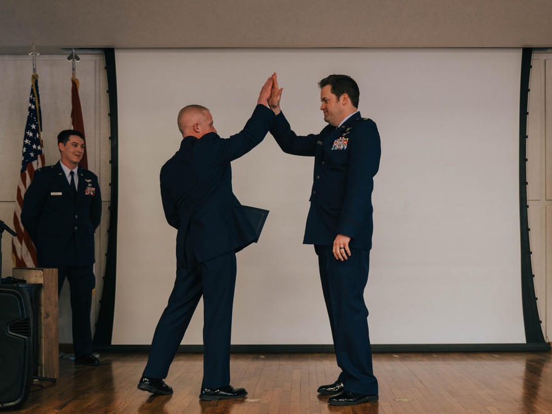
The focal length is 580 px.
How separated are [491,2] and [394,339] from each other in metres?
2.61

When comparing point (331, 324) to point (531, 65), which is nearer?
point (331, 324)

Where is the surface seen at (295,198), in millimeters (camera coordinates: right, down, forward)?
(158, -66, 4778)

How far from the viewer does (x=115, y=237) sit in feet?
15.7

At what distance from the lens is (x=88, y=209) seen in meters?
4.32

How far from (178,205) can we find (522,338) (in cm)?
311

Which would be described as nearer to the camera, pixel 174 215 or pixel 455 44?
pixel 174 215

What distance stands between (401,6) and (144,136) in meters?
2.28

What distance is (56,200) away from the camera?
4167 millimetres

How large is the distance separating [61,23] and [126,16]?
51 cm

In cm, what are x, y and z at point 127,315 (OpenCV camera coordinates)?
(-121, 89, 476)

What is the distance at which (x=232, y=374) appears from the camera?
385 cm

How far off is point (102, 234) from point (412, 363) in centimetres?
267

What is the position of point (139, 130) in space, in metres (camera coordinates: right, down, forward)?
(-1.14, -0.64, 4.84)

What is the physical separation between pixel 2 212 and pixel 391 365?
3.40 m

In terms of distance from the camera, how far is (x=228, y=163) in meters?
3.21

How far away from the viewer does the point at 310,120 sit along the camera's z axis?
15.7 feet

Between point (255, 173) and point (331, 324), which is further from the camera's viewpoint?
point (255, 173)

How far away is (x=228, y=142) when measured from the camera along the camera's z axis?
3106 millimetres

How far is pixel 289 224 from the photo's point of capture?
4.77m

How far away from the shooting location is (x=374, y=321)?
15.5 ft
